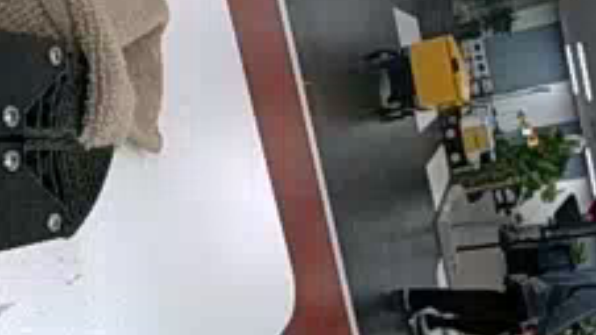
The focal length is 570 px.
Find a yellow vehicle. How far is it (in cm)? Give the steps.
Pixel: (425, 77)
Edge pixels: (411, 46), (426, 108)
Apparent size = sqrt((426 - 411)**2 + (108 - 46)**2) = 64 px
Real size ~ 52.4 cm
Depth = focal length * real size / apparent size = 570 * 52.4 / 64 = 466.7 cm
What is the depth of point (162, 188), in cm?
39.0
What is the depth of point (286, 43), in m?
3.110
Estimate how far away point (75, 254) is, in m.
0.307
